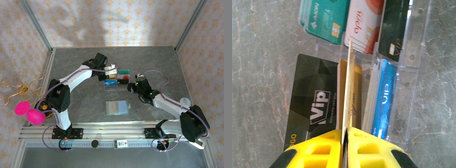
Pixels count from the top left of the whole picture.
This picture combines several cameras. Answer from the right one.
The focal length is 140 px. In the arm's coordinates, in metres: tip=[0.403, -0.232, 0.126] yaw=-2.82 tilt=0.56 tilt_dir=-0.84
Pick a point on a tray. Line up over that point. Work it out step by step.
Tray: at (415, 52)
Going straight down, the gripper lands at: (353, 123)
Gap right in the image ≈ 0.072 m
Gap up in the image ≈ 0.080 m
Image right, in the arm's axes = (cos(yaw), sin(yaw)) = (cos(-2.82), sin(-2.82)) = (-0.949, -0.316)
Image up, in the arm's axes = (-sin(yaw), cos(yaw)) = (0.316, -0.949)
Move = gap right * image right + gap up * image up = 0.072 * (-0.949, -0.316) + 0.080 * (0.316, -0.949) = (-0.043, -0.099) m
Target = tip + move = (0.403, -0.232) + (-0.043, -0.099) = (0.360, -0.331) m
Distance to move = sqrt((-0.043)^2 + (-0.099)^2) = 0.108 m
Lined up before moving (within 0.02 m)? 0.108 >= 0.02, so no
